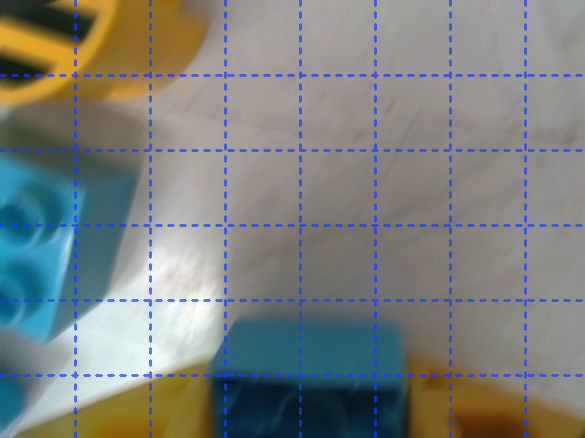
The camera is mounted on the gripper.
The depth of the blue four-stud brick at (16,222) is 3.3 in.
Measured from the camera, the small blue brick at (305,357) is 3.2 in away.
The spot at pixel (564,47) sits 3.1 in from the camera.
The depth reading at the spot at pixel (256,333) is 3.6 in.
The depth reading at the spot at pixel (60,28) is 2.4 in.
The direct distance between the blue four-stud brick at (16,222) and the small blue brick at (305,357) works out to 2.2 in.
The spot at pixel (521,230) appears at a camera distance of 3.5 in.
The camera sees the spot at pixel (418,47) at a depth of 3.3 in.
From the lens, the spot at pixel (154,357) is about 4.3 in away.
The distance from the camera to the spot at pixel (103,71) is 2.7 in.
